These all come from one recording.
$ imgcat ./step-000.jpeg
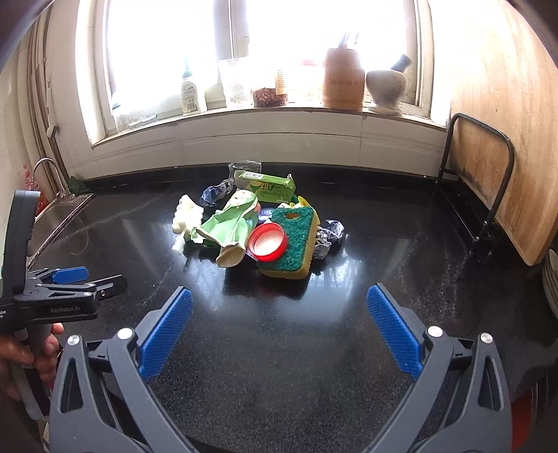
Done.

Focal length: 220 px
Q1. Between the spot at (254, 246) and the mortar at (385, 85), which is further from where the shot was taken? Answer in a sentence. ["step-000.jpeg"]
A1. The mortar at (385, 85), it's more distant.

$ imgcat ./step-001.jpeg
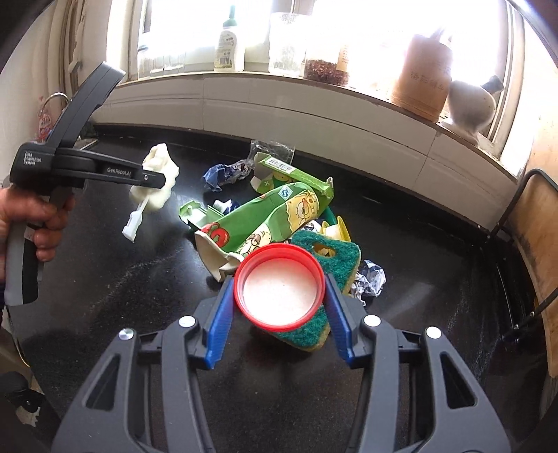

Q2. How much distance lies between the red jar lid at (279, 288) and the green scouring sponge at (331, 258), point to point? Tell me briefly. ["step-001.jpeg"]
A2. About 7.8 centimeters apart.

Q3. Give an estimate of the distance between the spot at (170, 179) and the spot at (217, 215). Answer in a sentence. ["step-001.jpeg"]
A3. That's roughly 7.5 centimeters.

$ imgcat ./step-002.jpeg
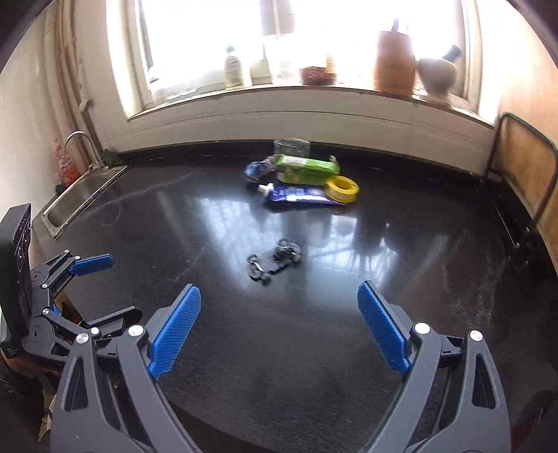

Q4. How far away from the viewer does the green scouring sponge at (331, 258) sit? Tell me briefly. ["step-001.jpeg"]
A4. Approximately 18.0 centimeters.

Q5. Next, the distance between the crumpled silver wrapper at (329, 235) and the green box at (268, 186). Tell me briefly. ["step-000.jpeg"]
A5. Roughly 16.8 centimeters.

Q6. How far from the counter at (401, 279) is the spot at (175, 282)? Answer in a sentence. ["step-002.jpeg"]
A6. My estimate is 30.3 centimeters.

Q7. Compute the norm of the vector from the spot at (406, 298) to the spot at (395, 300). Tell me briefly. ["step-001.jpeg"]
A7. Best guess: 1.9 centimeters.

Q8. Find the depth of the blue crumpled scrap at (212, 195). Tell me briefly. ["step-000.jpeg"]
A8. 42.6 centimeters or so.

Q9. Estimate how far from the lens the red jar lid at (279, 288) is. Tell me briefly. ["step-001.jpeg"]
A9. 11.6 centimeters.

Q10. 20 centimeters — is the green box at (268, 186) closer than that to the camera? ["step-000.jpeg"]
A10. no

